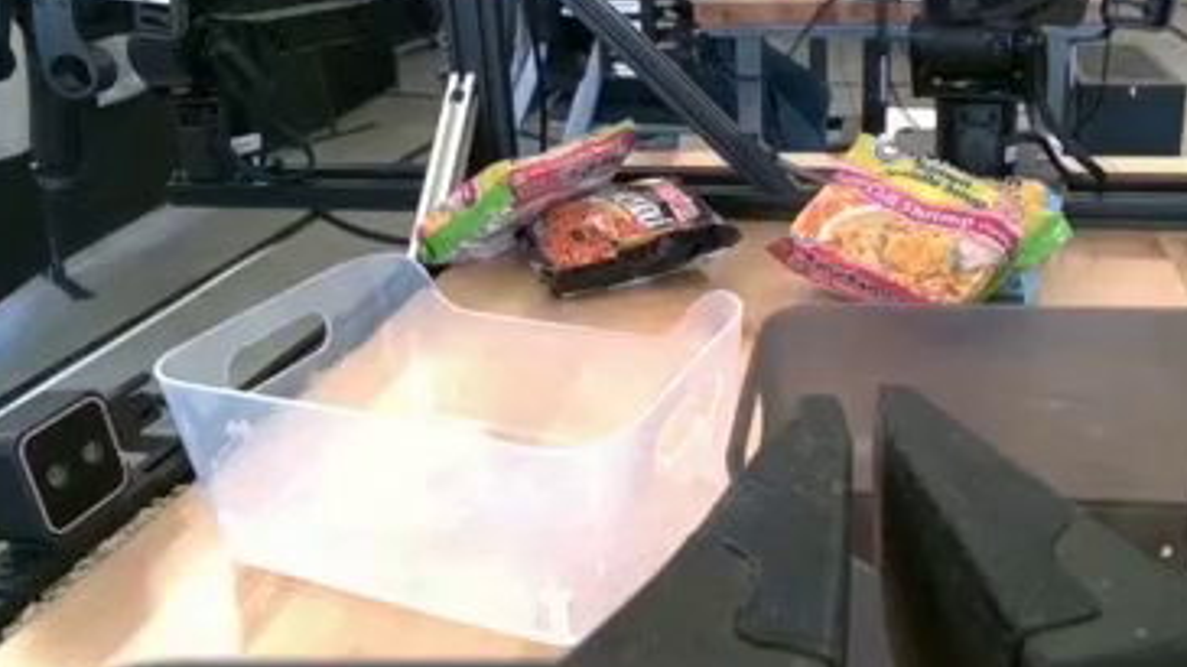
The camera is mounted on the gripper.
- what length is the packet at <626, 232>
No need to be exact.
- about 111 mm
